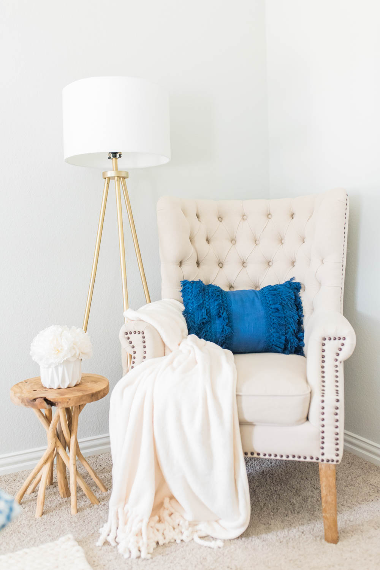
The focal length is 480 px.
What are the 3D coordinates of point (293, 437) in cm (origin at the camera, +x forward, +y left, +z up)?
(149, -32, -47)

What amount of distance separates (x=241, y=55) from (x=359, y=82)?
2.51ft

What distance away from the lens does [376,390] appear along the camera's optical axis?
204 centimetres

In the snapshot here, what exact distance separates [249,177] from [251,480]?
1.54 m

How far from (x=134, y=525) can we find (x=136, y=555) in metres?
0.08

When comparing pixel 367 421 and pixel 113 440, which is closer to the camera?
pixel 113 440

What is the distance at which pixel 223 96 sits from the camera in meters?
2.50

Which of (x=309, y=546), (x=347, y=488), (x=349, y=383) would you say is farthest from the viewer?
(x=349, y=383)

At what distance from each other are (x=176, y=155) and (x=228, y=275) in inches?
27.2

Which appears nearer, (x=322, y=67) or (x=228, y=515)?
(x=228, y=515)

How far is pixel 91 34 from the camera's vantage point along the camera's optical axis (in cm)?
215

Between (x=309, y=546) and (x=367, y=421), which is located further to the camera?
(x=367, y=421)

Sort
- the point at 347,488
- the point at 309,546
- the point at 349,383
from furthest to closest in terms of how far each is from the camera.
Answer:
the point at 349,383
the point at 347,488
the point at 309,546

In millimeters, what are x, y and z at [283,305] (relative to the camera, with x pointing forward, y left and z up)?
(1928, -378, -82)

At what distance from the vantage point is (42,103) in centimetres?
206

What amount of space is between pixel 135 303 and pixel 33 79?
1.09m

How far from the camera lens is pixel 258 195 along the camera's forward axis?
265 cm

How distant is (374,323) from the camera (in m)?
2.03

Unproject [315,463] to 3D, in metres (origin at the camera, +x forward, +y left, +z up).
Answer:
(2.06, -0.54, -0.77)

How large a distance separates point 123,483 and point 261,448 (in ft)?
1.47

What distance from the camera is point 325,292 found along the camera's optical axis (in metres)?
1.91

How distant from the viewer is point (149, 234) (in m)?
2.34

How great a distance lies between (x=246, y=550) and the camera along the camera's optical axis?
1430 mm
